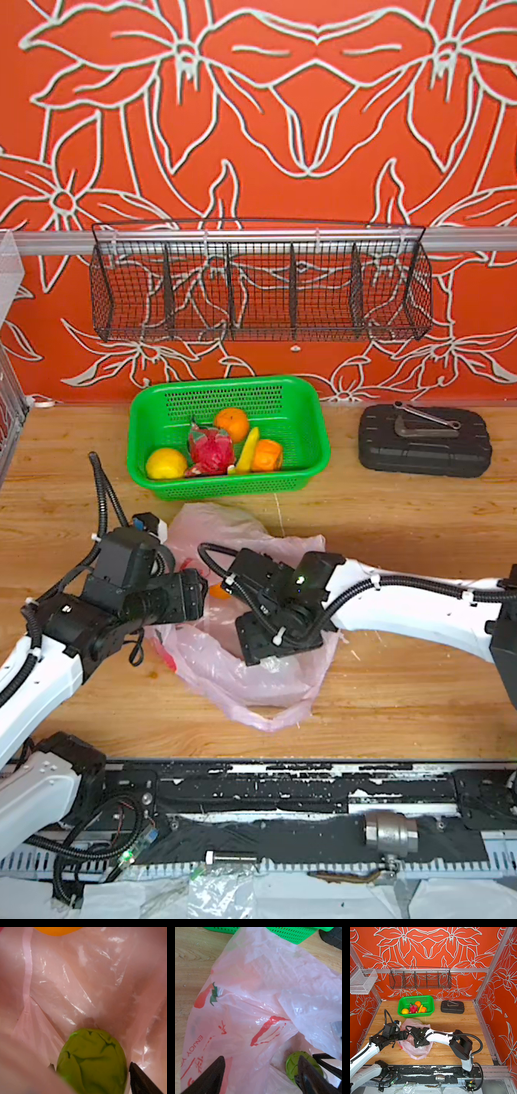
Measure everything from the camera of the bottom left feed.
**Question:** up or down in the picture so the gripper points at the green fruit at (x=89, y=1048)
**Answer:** up

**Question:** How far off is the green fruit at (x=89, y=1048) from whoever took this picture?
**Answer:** 8.9 cm

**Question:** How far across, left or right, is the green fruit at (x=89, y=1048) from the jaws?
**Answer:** 0.2 cm to the left

